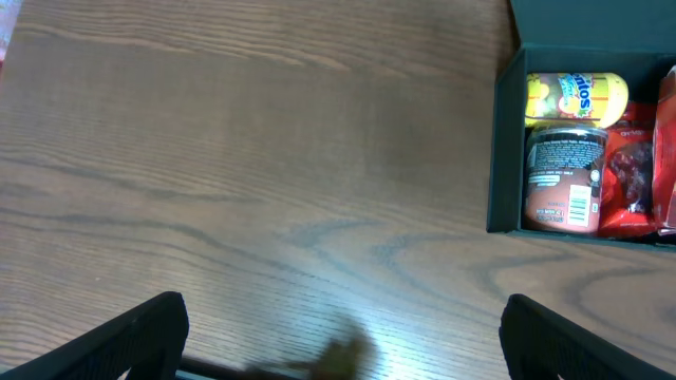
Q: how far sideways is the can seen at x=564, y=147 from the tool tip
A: right by 216mm
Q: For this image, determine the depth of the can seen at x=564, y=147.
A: 328mm
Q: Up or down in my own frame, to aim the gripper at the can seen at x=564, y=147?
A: down
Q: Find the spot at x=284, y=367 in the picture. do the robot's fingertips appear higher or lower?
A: higher
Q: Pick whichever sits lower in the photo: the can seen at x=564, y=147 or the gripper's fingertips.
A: the gripper's fingertips
